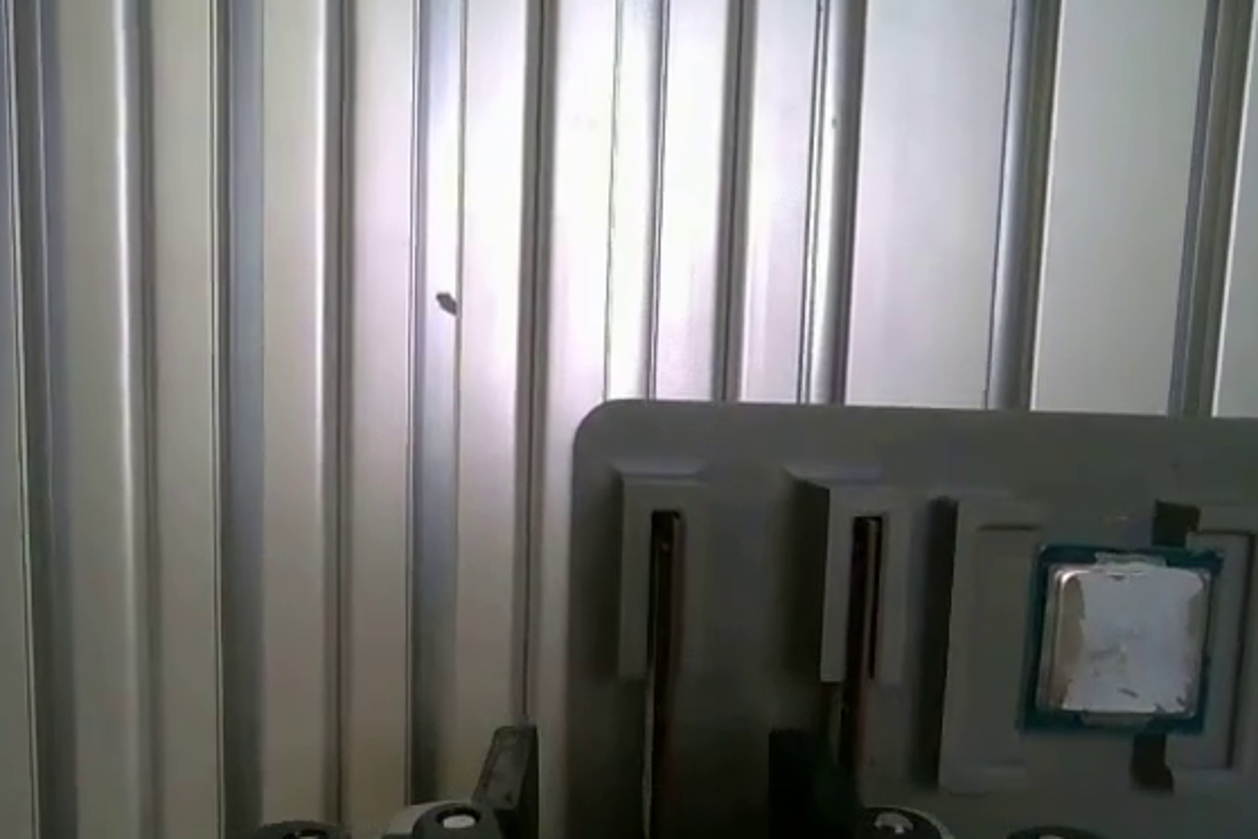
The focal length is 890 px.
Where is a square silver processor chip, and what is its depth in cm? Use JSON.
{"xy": [1126, 621], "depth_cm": 17.0}
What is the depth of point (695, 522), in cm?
16.2
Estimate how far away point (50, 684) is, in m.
0.187
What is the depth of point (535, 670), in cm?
18.8
